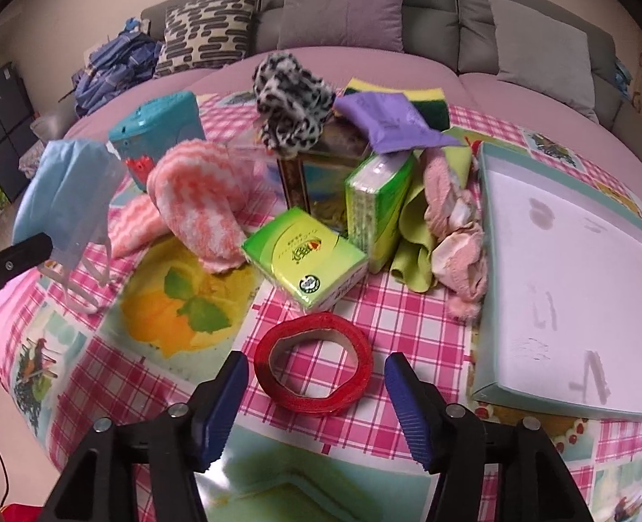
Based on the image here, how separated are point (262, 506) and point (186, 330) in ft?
0.367

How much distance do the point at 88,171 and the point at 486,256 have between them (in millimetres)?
250

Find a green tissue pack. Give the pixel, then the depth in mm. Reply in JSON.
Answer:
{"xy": [305, 254], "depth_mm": 155}

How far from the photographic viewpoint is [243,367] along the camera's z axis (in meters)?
0.103

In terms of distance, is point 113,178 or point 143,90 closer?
point 113,178

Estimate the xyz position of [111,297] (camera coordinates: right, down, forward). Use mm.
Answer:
(-167, 25, 172)

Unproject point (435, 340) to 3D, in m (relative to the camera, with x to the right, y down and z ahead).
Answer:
(0.065, 0.044, 0.142)

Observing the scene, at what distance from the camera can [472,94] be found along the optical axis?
20.89 inches

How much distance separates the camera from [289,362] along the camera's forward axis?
140 millimetres

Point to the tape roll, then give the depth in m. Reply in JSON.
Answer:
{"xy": [314, 364], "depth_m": 0.138}

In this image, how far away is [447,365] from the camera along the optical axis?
132mm

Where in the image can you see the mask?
[62,196]

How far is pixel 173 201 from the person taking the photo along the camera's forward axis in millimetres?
148

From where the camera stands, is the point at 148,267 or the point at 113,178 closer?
the point at 113,178

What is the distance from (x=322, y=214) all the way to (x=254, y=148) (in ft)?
0.211

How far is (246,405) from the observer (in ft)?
0.407

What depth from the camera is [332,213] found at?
0.185 metres

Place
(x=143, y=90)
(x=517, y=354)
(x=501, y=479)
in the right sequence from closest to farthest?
(x=501, y=479)
(x=517, y=354)
(x=143, y=90)

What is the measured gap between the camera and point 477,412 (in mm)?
113

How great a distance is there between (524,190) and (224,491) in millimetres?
334
